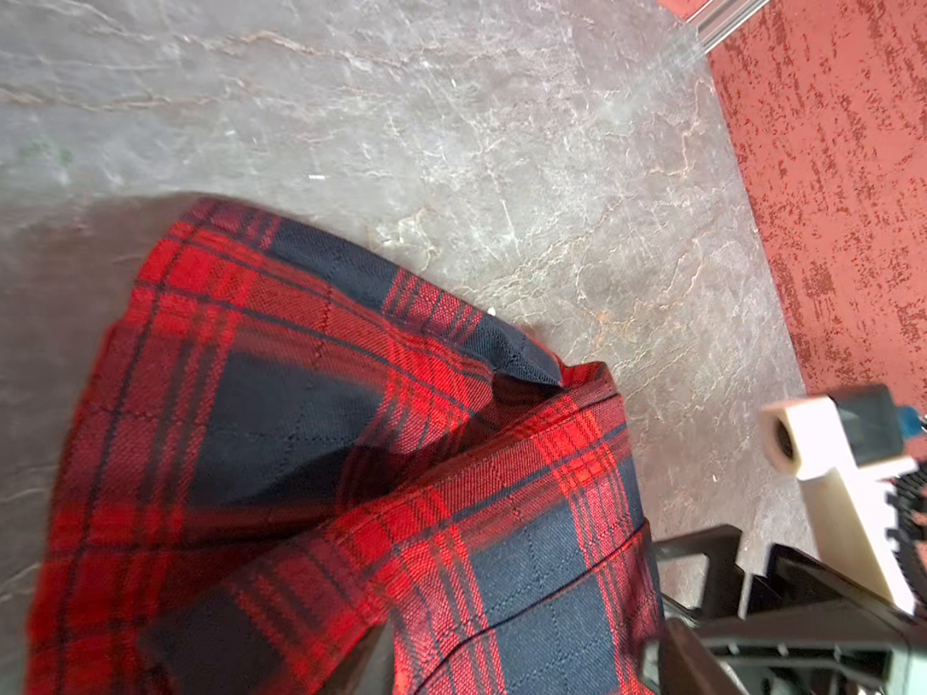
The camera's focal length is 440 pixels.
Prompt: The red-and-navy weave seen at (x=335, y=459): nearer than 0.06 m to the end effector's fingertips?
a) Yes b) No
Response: b

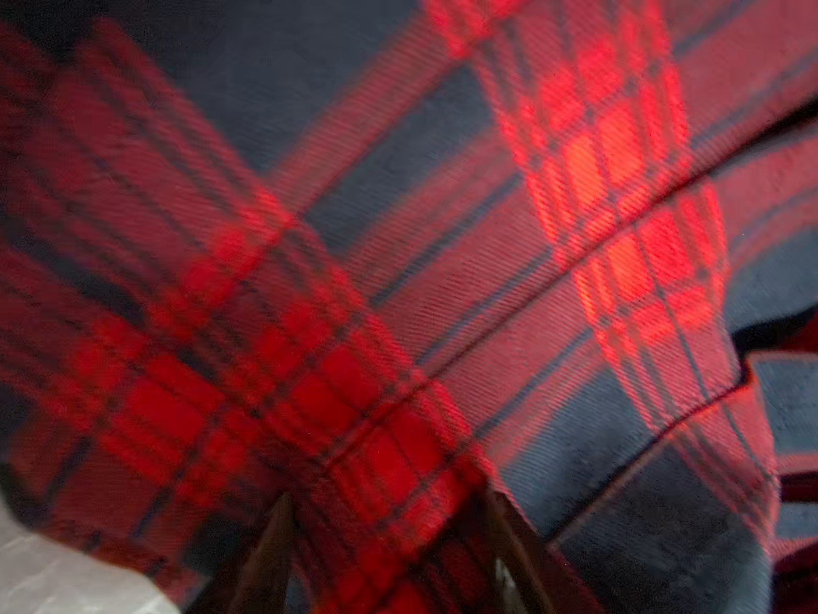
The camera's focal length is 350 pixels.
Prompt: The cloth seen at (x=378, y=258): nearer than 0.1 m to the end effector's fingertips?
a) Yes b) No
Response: a

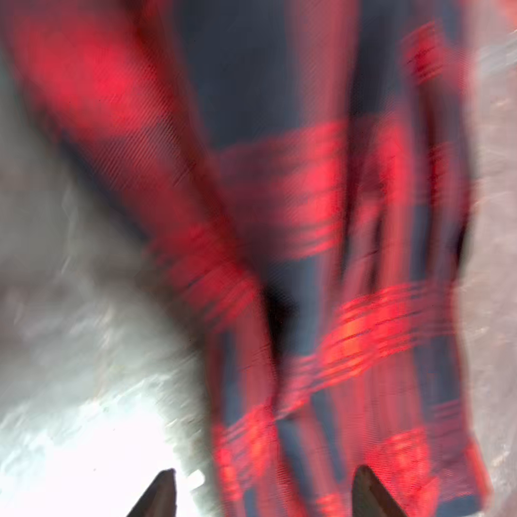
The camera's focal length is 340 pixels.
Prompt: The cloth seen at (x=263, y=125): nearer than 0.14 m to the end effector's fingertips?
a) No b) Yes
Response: b

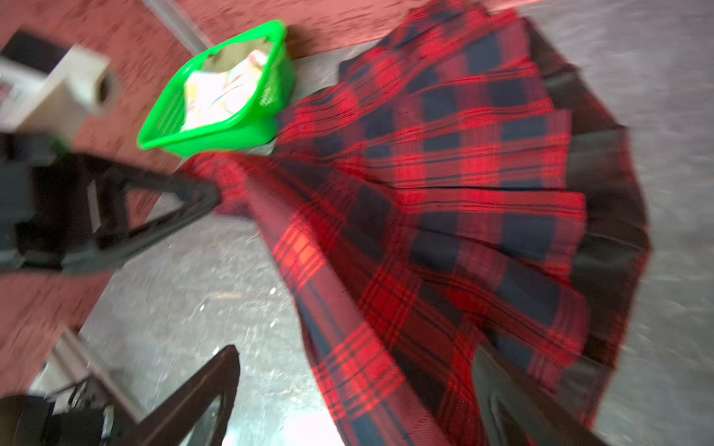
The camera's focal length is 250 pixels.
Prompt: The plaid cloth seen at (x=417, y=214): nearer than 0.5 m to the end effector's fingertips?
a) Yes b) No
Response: a

